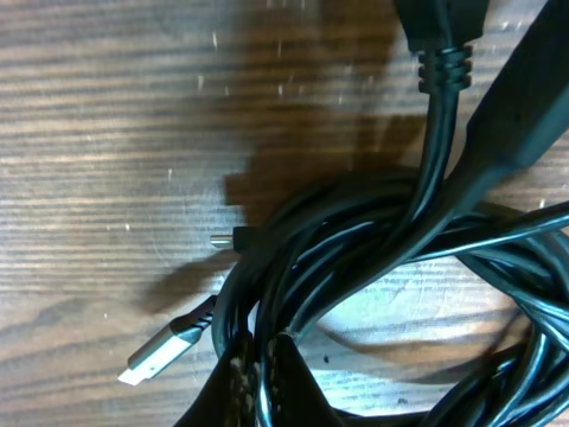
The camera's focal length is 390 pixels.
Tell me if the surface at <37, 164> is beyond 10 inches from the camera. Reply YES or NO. NO
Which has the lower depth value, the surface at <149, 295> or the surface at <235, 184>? the surface at <235, 184>
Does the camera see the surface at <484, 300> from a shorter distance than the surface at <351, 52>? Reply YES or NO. NO
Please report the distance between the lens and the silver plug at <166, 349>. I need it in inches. 5.3 inches
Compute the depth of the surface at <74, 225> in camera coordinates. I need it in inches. 4.7 inches
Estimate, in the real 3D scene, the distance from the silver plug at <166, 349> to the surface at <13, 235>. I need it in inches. 2.5 inches
